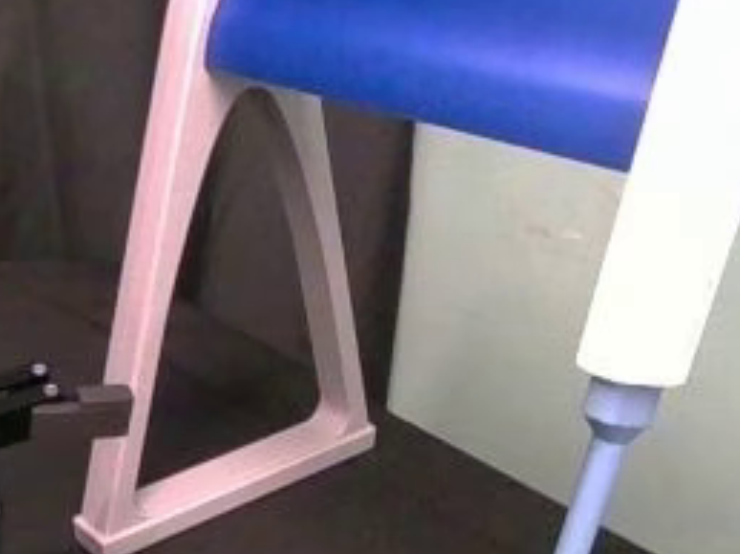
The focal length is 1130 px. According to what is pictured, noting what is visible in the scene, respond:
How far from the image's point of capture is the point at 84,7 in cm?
77.0

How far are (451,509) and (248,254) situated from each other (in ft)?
1.428

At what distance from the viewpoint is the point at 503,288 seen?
94.8cm

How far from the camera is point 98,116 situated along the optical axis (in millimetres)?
806

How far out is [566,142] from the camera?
13.33 inches

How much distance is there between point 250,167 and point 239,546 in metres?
0.454

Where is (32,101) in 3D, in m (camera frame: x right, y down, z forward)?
(-0.233, -0.123, 0.771)

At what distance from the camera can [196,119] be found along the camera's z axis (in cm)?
44.3

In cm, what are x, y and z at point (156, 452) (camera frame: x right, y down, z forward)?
(-11.0, 9.0, 57.1)

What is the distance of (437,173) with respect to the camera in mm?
968

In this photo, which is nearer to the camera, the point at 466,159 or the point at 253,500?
the point at 253,500

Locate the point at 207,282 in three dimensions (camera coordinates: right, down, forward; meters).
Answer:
(-0.134, 0.005, 0.930)

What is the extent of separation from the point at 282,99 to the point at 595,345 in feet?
0.724

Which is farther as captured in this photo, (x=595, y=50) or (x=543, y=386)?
(x=543, y=386)

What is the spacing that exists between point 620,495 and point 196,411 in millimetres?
431

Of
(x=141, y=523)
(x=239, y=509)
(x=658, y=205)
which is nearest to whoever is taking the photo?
(x=658, y=205)

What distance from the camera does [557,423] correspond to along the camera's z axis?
94.6 cm

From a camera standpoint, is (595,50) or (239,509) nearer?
(595,50)

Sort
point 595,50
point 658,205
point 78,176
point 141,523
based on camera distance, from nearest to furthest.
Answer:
1. point 658,205
2. point 595,50
3. point 141,523
4. point 78,176

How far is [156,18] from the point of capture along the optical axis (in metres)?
0.806

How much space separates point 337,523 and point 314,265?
0.392ft

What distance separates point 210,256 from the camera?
92.1 centimetres

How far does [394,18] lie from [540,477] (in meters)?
0.659
